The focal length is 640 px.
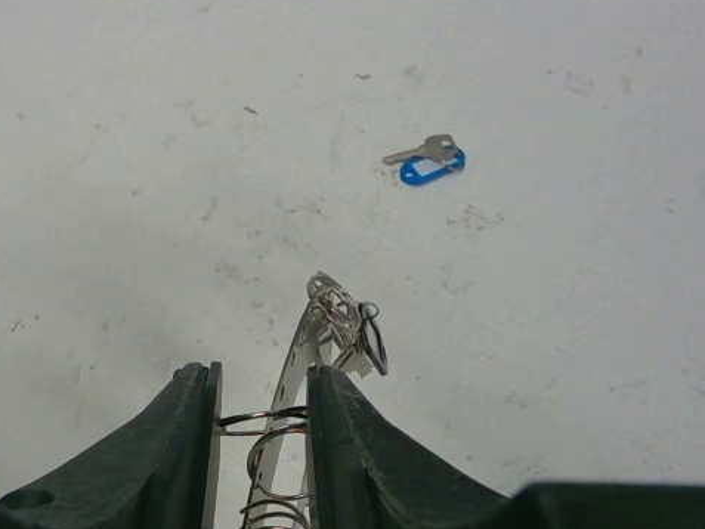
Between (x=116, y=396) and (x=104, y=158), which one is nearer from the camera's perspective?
(x=116, y=396)

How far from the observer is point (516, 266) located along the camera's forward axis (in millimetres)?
436

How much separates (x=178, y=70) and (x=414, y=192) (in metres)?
0.23

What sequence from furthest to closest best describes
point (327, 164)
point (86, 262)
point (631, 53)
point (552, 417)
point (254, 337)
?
point (631, 53) → point (327, 164) → point (86, 262) → point (254, 337) → point (552, 417)

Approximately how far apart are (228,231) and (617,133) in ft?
0.94

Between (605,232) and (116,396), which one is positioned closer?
(116,396)

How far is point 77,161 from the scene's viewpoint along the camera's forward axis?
1.590ft

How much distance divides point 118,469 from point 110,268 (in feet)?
1.27

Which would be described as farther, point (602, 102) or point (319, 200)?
point (602, 102)

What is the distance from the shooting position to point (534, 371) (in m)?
0.40

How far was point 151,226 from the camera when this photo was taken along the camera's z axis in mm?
455

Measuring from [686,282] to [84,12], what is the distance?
1.724ft

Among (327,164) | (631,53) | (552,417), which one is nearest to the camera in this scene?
(552,417)

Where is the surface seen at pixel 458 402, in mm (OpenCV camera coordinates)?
(63, 84, 394)

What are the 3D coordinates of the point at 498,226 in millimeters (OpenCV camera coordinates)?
(97, -25, 451)

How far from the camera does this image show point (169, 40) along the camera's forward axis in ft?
1.77

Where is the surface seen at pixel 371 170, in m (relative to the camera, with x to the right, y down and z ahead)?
(0.012, -0.067, 0.474)

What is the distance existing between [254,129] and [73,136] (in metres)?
0.15

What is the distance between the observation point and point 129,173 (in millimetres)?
478

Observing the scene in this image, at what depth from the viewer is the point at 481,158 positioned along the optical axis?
1.563 feet

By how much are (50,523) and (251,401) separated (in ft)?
1.20

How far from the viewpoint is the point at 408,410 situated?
1.286 ft

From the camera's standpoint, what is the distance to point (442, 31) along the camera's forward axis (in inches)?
21.10
